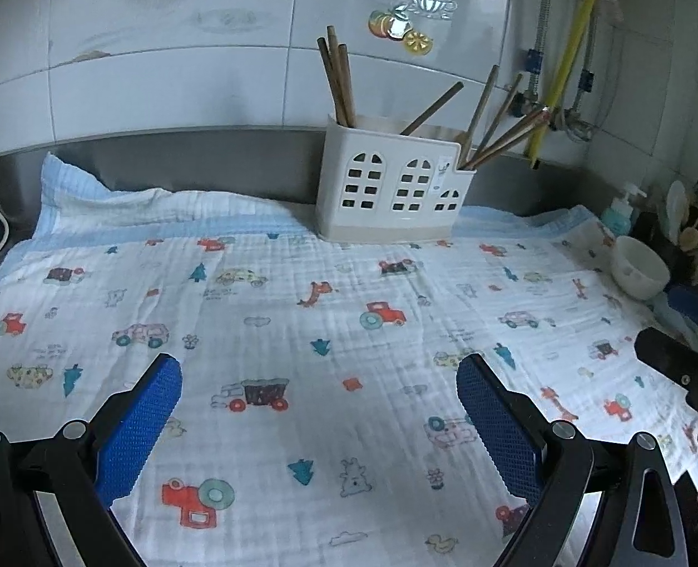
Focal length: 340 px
Work out how far the point at (428, 47) is from the camera's viewpoint. (in centimeters) Digits only. -> 38.9
Work out how far the point at (499, 311) is from the camera's viewpoint. (in centimeters) Digits only. -> 35.3
Work out how far the point at (588, 163) is from the camera's viewpoint. (in centimeters) Digits only. -> 59.4
Work out how far the point at (501, 42) is from the camera's viewpoint. (in centimeters) Digits only. -> 40.3
